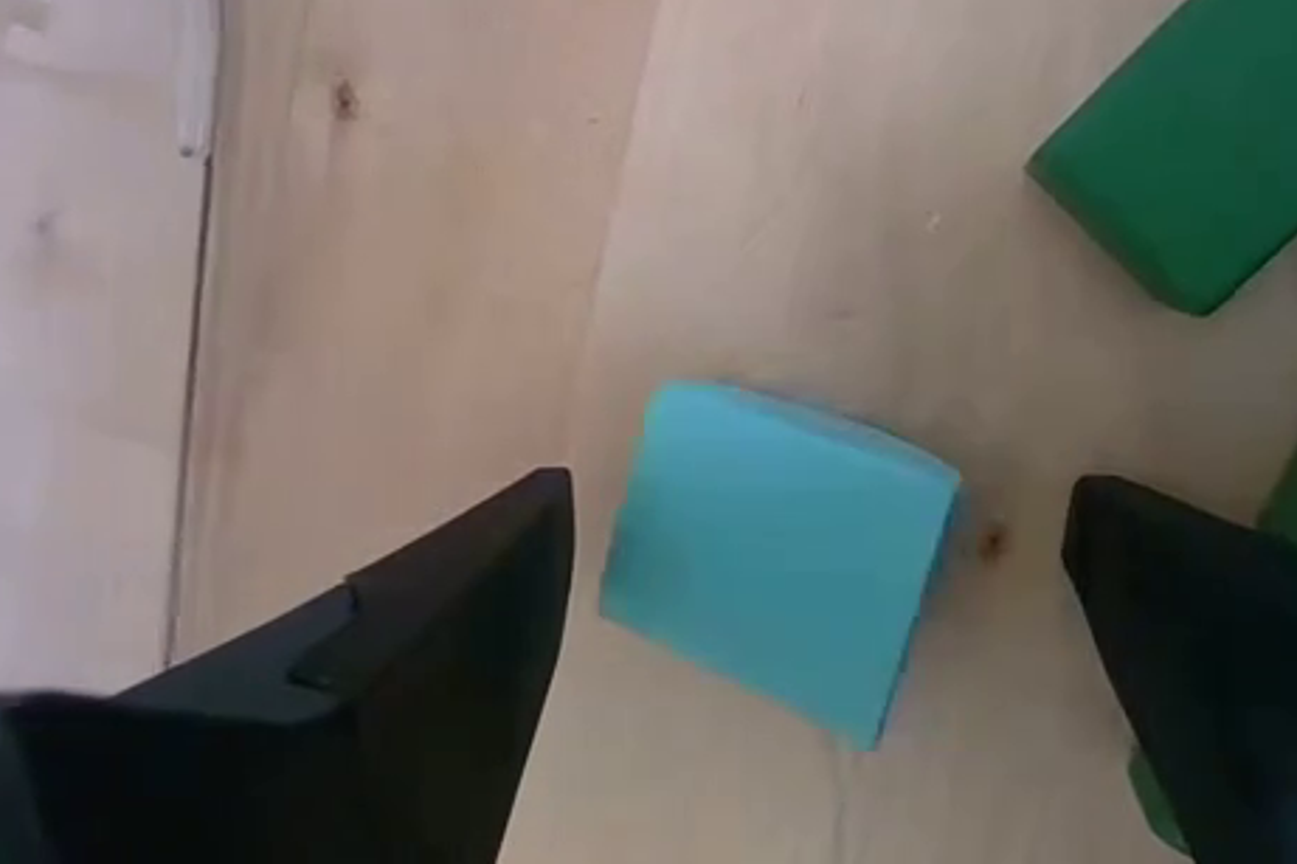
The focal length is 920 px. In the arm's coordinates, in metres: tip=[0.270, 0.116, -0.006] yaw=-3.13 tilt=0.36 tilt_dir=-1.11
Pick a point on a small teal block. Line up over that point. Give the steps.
Small teal block: pixel (780, 555)
Going straight down, the gripper lands at: (831, 526)
Error right in the picture ≈ -0.004 m
Error up in the picture ≈ -0.001 m
Picture right, in the arm's axes = (cos(yaw), sin(yaw)) = (cos(-3.13), sin(-3.13)) = (-1.000, -0.012)
Picture up, in the arm's axes = (-sin(yaw), cos(yaw)) = (0.012, -1.000)
Move = error right × picture right + error up × picture up = -0.004 × (-1.000, -0.012) + (-0.001) × (0.012, -1.000) = (0.004, 0.001) m
Goal = tip + move = (0.270, 0.116) + (0.004, 0.001) = (0.274, 0.117) m
Length of the move = √(0.004² + 0.001²) = 0.004 m
Lined up before moving (within 0.02 m)? 0.004 < 0.02, so yes
